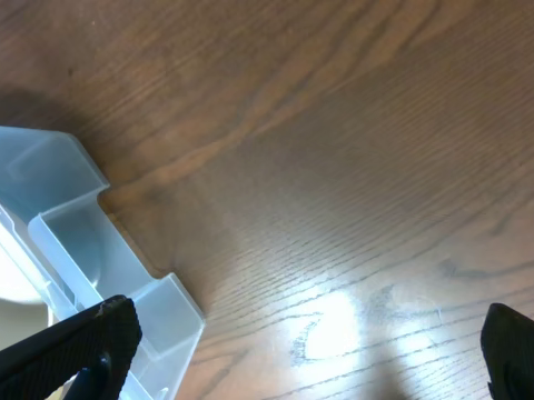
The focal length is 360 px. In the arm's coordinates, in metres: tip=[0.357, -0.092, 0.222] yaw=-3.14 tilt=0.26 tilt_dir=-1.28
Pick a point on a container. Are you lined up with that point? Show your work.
Container: pixel (30, 182)
Spot straight below the gripper: (325, 190)
Gap right in the picture ≈ -0.226 m
Gap up in the picture ≈ 0.011 m
Picture right, in the arm's axes = (cos(yaw), sin(yaw)) = (cos(-3.14), sin(-3.14)) = (-1.000, -0.002)
Picture up, in the arm's axes = (-sin(yaw), cos(yaw)) = (0.002, -1.000)
Move = gap right × picture right + gap up × picture up = -0.226 × (-1.000, -0.002) + 0.011 × (0.002, -1.000) = (0.226, -0.011) m
New position = tip + move = (0.357, -0.092) + (0.226, -0.011) = (0.583, -0.103) m
Length of the move = √(0.226² + (-0.011)²) = 0.226 m
Lined up (within 0.02 m)? 0.226 ≥ 0.02, so no
